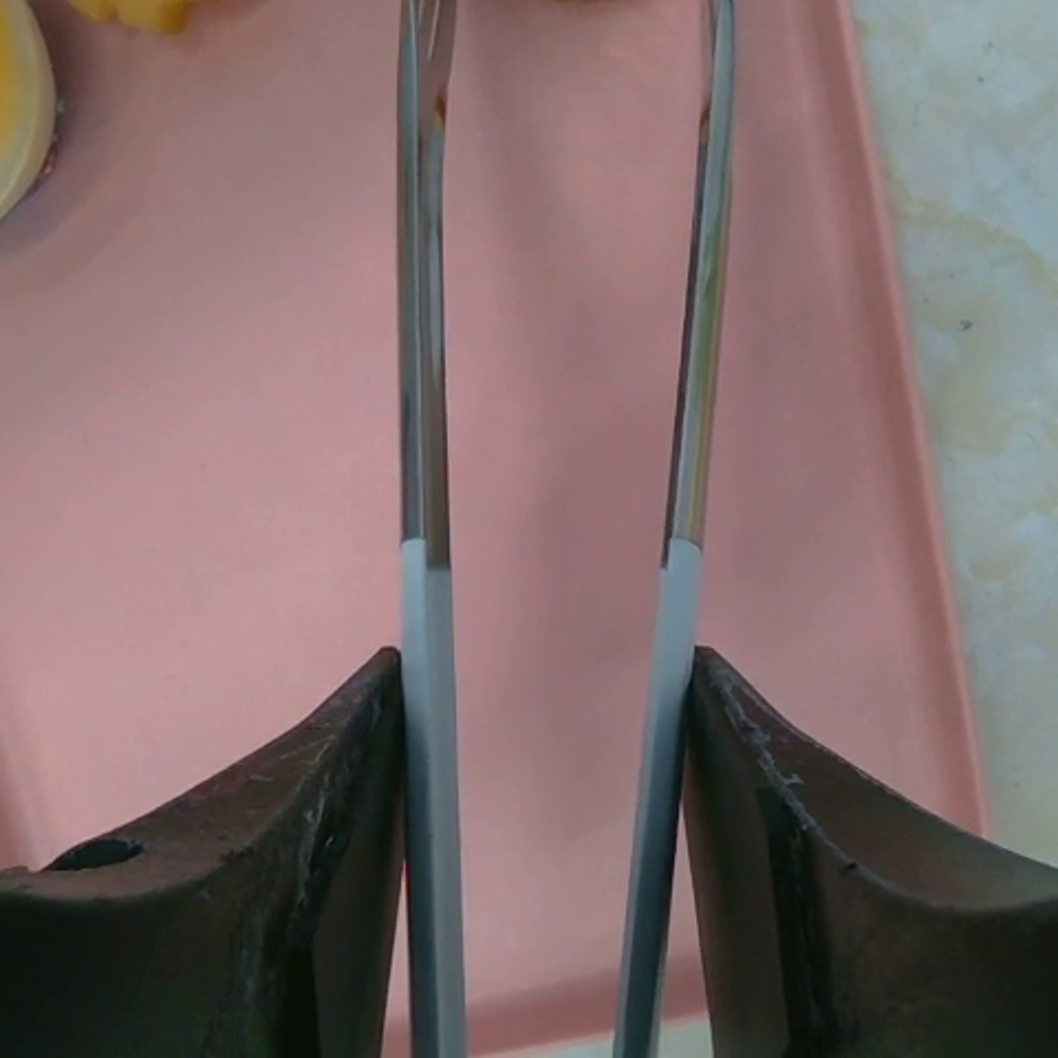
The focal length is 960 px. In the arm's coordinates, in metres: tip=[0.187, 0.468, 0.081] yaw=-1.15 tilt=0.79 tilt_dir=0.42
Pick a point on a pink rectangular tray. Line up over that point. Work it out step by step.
Pink rectangular tray: at (106, 384)
Spot straight below the gripper: (556, 607)
Offset right in the image ≈ -0.096 m
Offset up in the image ≈ 0.048 m
Image right, in the arm's axes = (cos(yaw), sin(yaw)) = (cos(-1.15), sin(-1.15)) = (0.408, -0.913)
Image up, in the arm's axes = (-sin(yaw), cos(yaw)) = (0.913, 0.408)
Move = offset right × image right + offset up × image up = -0.096 × (0.408, -0.913) + 0.048 × (0.913, 0.408) = (0.005, 0.107) m
Goal = tip + move = (0.187, 0.468) + (0.005, 0.107) = (0.192, 0.575) m
Length of the move = √(0.005² + 0.107²) = 0.107 m
Already lined up (within 0.02 m)? 0.107 ≥ 0.02, so no
